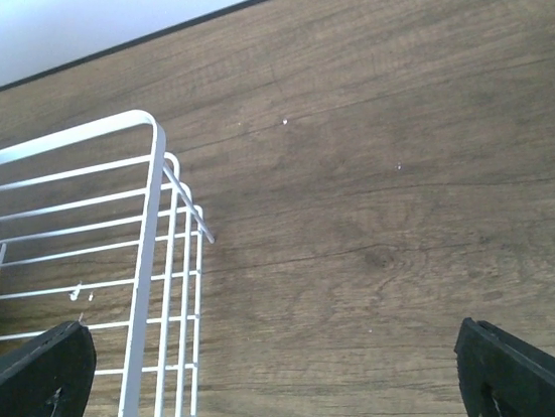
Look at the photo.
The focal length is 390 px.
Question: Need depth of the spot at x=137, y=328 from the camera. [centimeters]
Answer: Maybe 16.8 centimeters.

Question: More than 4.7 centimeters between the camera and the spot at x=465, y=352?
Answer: Yes

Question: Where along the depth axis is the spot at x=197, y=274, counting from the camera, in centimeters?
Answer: The spot at x=197, y=274 sits about 27.0 centimeters away.

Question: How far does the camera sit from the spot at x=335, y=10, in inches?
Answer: Roughly 14.8 inches.

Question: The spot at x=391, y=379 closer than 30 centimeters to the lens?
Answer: Yes

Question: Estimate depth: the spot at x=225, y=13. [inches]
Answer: It's about 17.1 inches away.

